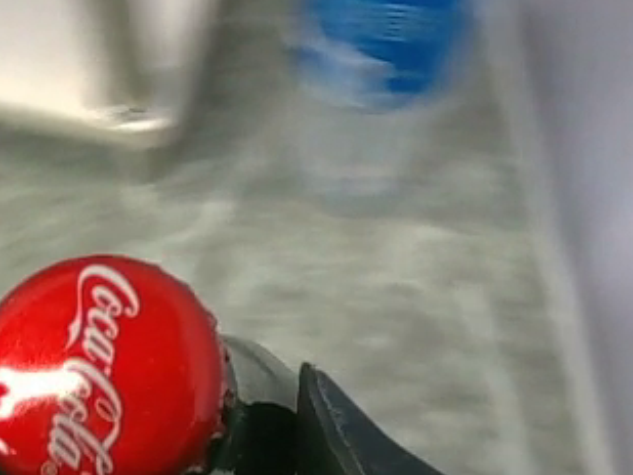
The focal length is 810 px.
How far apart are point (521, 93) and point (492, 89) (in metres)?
0.017

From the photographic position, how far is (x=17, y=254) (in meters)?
0.381

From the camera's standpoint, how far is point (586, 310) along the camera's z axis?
0.402 m

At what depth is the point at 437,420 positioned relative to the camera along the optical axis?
370mm

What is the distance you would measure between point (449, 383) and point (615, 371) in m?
0.078

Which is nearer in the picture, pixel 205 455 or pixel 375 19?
pixel 205 455

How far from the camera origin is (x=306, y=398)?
0.419ft

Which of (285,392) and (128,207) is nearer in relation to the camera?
(285,392)

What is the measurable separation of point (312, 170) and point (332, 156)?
0.90 inches

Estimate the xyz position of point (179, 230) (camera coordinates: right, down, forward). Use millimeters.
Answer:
(-68, -3, 395)

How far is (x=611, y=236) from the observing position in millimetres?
406

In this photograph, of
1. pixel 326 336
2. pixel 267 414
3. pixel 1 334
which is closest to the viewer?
pixel 1 334

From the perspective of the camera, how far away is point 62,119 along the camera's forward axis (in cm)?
34.5

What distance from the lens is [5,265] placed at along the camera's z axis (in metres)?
0.377

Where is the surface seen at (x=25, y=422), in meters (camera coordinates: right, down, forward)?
(-0.031, 0.020, 0.081)

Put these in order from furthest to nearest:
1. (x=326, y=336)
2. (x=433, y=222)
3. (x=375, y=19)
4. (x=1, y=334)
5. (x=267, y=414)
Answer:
(x=433, y=222) > (x=326, y=336) > (x=375, y=19) > (x=267, y=414) > (x=1, y=334)

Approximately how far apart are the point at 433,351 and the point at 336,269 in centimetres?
5.9

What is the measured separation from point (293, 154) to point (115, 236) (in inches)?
3.94

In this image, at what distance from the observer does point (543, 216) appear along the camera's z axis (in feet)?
1.378

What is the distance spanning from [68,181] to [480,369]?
8.68 inches

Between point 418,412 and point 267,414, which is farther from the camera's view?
point 418,412

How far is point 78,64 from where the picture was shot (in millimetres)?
353

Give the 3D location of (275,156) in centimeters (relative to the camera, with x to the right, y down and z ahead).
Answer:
(-2.2, -4.1, 41.7)
